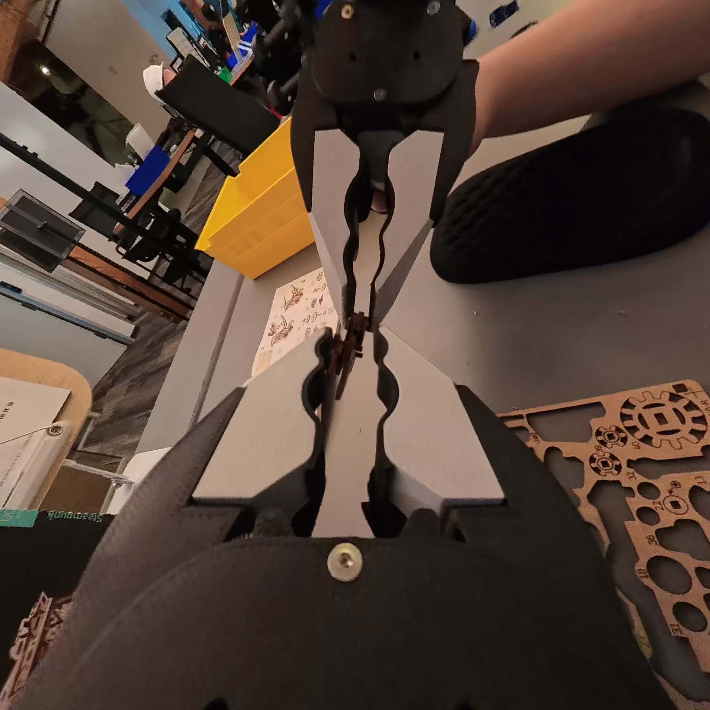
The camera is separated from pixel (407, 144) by fifteen centimetres.
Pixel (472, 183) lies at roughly twenty-nine centimetres from the camera.
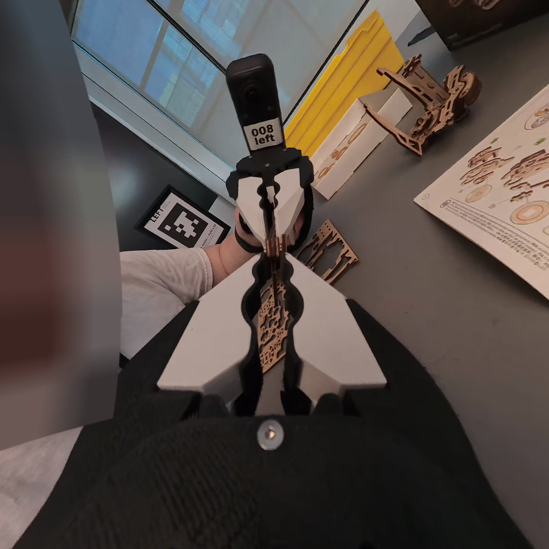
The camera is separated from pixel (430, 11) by twenty-nine centimetres.
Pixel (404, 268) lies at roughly nineteen centimetres from the camera.
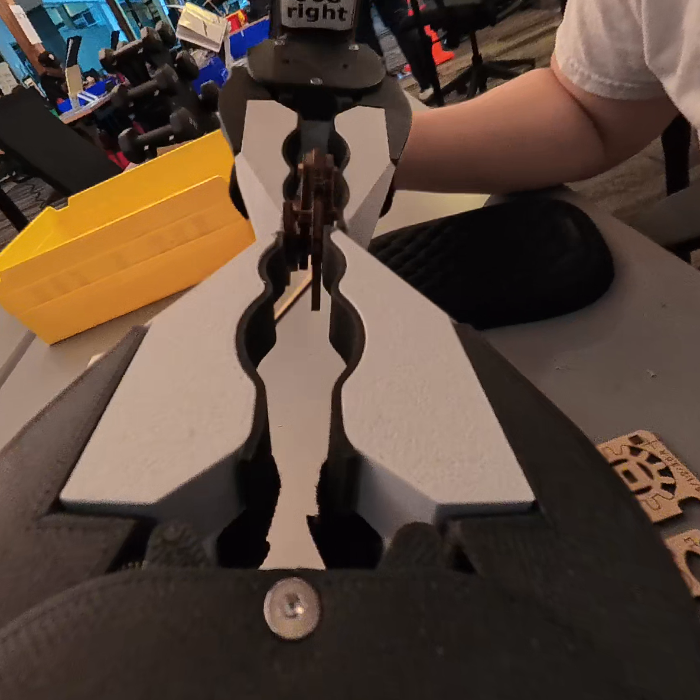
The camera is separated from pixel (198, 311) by ten centimetres.
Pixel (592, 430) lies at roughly twenty-four centimetres from the camera.
